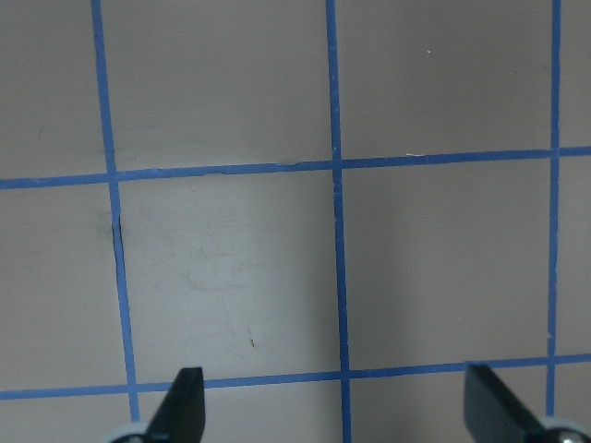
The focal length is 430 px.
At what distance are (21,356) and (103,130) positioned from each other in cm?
26.9

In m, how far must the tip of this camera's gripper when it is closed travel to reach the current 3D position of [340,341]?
0.335

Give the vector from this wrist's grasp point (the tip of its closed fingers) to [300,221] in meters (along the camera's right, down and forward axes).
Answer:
(-0.011, -0.058, 0.308)

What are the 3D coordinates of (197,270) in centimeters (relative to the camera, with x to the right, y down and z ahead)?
(-11.3, 5.5, 47.0)

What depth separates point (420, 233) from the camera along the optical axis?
47.4 centimetres

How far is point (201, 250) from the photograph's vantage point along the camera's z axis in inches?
18.43

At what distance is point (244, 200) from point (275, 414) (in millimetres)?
249

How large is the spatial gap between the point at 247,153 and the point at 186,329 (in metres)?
0.207

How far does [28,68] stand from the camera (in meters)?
0.442

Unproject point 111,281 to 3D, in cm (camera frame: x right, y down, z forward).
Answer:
(-20.7, 6.6, 46.8)

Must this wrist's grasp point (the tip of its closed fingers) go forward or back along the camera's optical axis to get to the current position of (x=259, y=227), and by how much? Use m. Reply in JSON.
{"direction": "forward", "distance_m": 0.307}

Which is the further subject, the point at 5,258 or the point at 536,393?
the point at 536,393

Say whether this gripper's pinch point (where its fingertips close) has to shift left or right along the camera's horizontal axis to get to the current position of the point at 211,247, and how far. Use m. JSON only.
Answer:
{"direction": "left", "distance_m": 0.108}

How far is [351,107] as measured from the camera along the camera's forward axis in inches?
18.00

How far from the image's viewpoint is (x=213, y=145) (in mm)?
457

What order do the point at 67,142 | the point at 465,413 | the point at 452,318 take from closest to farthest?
1. the point at 465,413
2. the point at 67,142
3. the point at 452,318

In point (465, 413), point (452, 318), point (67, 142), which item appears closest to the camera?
point (465, 413)

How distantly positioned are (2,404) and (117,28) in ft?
1.429

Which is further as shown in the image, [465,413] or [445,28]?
[445,28]

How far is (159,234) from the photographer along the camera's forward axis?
1.525 feet

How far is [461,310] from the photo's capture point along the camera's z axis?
1.591 ft

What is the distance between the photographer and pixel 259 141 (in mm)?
458

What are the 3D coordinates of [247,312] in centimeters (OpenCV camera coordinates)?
(-5.9, 10.2, 47.7)

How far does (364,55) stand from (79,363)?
0.460 meters

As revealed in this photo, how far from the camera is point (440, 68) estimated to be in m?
0.456

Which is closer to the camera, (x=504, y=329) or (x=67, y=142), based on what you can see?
(x=67, y=142)

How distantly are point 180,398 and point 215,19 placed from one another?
1.363 feet
